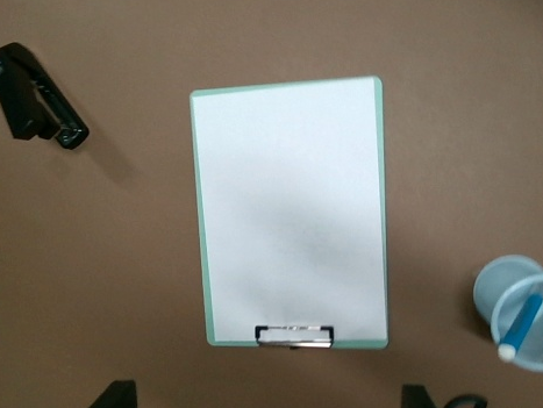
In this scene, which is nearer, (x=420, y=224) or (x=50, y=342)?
(x=420, y=224)

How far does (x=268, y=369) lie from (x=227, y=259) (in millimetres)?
144

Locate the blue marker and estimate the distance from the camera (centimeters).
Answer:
(523, 324), 39.7 centimeters

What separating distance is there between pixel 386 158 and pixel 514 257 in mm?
177

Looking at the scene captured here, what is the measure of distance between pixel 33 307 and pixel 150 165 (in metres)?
0.259

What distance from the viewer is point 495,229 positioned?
0.475 m

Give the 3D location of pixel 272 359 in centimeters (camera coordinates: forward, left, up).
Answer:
(54.3, -0.2, -19.2)

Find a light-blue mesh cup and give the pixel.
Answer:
(506, 285)

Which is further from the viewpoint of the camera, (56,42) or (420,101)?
(56,42)

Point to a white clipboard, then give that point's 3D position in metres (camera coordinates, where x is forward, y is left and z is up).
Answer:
[291,206], at (0.525, -0.024, -0.003)

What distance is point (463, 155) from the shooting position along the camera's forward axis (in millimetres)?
480

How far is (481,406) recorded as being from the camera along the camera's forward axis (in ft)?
1.590

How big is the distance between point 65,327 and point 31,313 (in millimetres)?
52

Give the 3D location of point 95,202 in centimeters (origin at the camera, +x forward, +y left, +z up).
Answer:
(58.4, 22.1, 0.1)

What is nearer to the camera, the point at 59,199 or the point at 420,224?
the point at 420,224

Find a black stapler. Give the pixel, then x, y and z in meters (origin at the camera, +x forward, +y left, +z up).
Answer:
(35, 95), at (0.537, 0.267, 0.122)

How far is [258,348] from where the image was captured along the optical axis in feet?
1.791

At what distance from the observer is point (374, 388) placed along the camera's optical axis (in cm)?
51.6

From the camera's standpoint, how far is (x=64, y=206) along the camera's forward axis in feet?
1.953

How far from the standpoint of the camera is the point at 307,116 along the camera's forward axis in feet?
1.690

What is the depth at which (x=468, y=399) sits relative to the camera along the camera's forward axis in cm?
48.7
